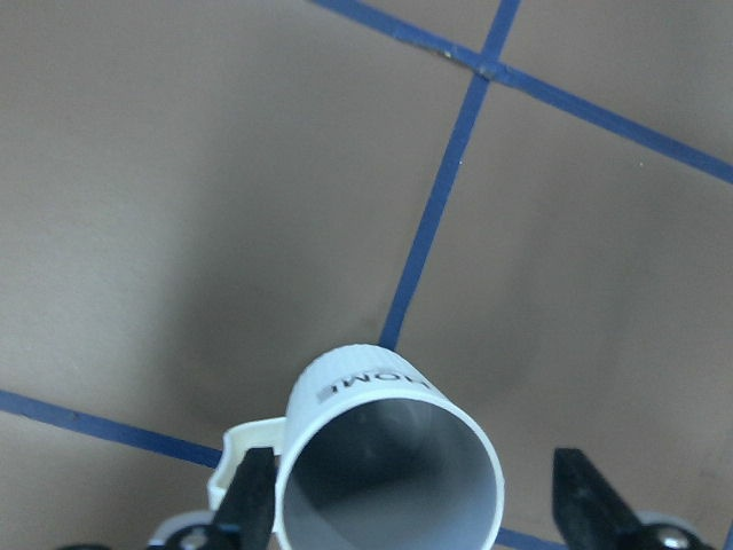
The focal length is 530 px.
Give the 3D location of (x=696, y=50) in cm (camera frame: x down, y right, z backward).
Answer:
(-12.8, 18.5, -29.8)

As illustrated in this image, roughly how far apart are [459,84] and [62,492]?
0.297m

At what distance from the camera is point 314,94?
0.273 meters

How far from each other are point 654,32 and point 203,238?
0.271 meters

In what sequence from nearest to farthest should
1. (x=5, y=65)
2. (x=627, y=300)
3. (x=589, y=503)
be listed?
(x=589, y=503) < (x=5, y=65) < (x=627, y=300)

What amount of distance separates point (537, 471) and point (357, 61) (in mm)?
248

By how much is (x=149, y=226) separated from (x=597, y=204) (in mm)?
241

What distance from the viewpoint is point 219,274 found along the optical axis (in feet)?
0.901

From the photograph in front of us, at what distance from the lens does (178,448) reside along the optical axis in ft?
0.913

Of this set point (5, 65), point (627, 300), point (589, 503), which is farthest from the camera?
point (627, 300)

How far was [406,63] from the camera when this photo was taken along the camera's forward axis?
0.910ft

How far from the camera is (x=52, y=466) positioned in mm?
272

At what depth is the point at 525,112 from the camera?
288 millimetres

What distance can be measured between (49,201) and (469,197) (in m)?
0.213

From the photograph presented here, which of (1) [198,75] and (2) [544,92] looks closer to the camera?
(1) [198,75]

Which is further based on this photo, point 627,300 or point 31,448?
point 627,300

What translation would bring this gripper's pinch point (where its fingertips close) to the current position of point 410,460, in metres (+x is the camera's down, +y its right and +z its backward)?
(0.040, 0.010, -0.124)

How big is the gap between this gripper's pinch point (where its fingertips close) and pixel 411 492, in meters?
0.118

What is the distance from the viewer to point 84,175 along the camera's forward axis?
262mm

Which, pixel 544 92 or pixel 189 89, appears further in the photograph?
pixel 544 92

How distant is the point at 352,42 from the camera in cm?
27.3

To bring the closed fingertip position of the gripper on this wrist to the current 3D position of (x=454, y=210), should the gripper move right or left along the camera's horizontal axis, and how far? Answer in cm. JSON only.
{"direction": "right", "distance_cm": 3.3}

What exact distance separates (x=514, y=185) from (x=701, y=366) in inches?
6.21

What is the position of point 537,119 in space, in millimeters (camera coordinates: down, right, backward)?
(-86, 91, -289)

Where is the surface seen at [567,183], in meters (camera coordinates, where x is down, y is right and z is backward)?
(-0.052, 0.110, -0.294)

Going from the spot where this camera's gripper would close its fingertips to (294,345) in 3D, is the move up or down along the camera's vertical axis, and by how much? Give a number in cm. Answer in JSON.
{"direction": "up", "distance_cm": 2.1}

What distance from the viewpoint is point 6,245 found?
261mm
